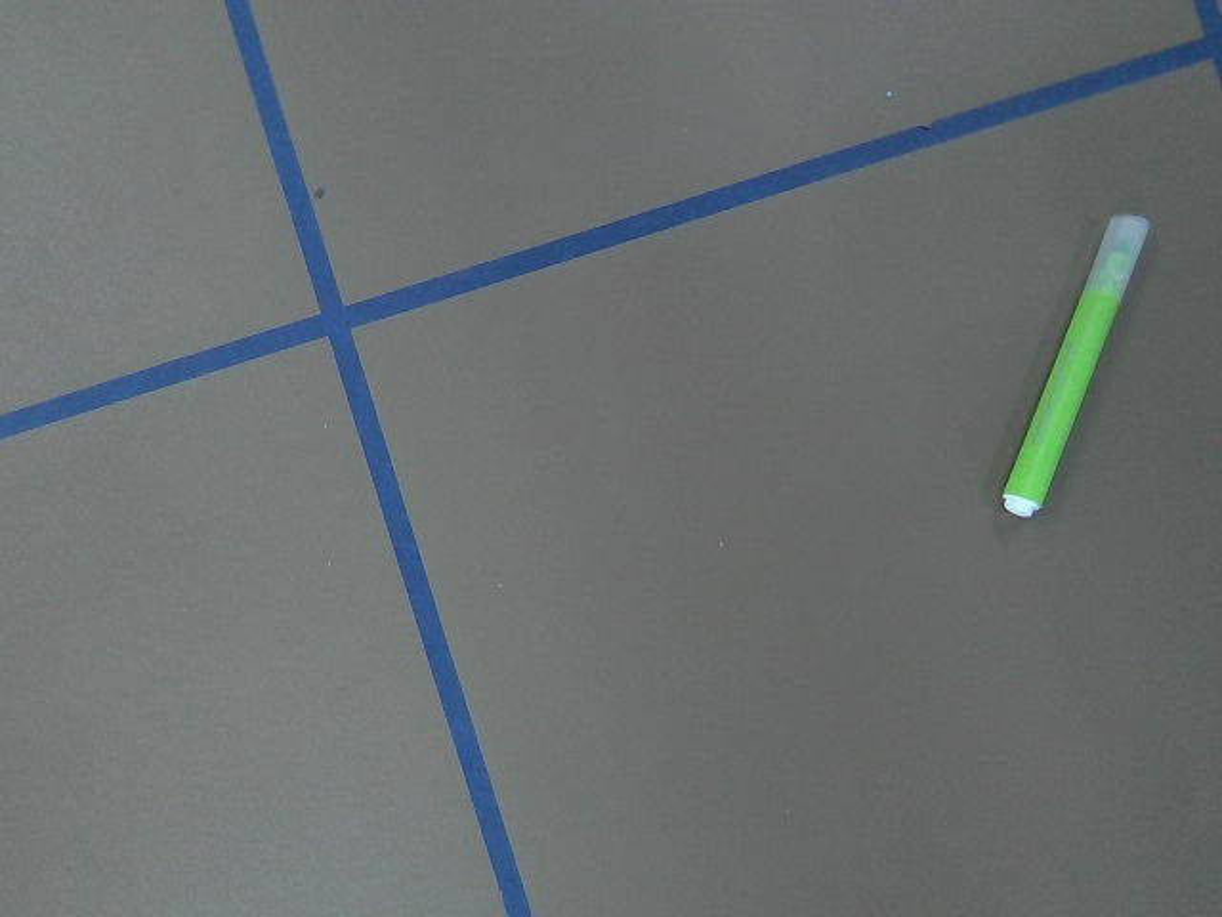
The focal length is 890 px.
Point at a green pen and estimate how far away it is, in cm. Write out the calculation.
Pixel: (1121, 243)
Edges: (1016, 515), (1131, 216)
Size in the image = sqrt((1131 - 1016)^2 + (515 - 216)^2) = 320 px
Real size ≈ 13.5 cm
Distance = focal length * real size / size in the image = 890 * 13.5 / 320 = 37.5 cm
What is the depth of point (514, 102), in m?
0.38
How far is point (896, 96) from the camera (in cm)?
38.3
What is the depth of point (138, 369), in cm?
38.2
